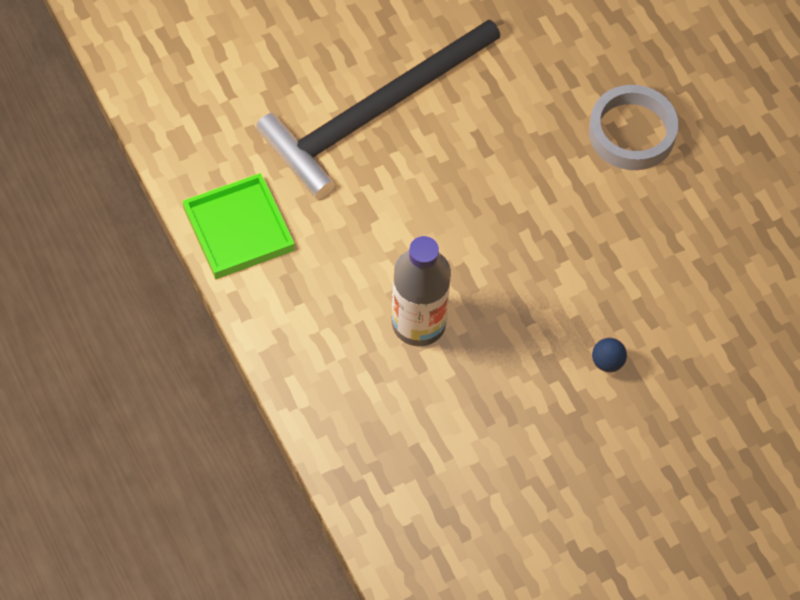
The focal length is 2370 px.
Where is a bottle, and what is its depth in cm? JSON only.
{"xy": [421, 293], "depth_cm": 240.4}
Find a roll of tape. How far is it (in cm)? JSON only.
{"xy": [643, 100], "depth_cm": 264.2}
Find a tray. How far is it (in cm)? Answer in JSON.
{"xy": [238, 226], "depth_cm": 256.5}
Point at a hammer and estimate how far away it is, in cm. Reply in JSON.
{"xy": [366, 110], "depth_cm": 261.2}
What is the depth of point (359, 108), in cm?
261.2
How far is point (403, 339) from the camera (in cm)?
250.3
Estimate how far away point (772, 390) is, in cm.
249.3
